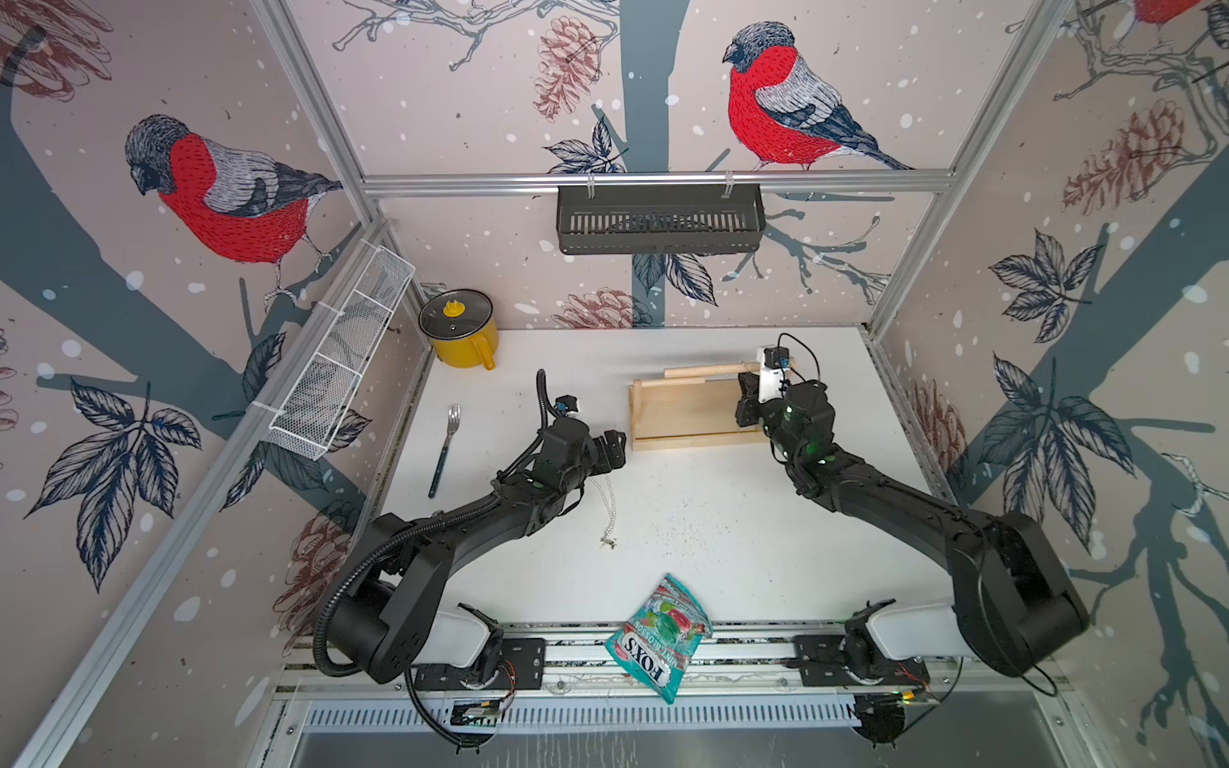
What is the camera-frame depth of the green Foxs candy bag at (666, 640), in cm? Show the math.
Actual size ≈ 15.9 cm
Edges: (633, 680), (699, 600)
Apparent size = √((699 − 633)² + (680 − 600)²) = 104 px
Focal length ≈ 470 px
Distance = focal length × actual size ÷ apparent size = 470 × 15.9 ÷ 104 = 71.9 cm
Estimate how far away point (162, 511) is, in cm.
57.0
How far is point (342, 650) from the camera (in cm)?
42.8
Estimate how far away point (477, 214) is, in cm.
102.0
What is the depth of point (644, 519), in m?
0.91
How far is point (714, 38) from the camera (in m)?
0.79
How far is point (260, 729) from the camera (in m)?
0.70
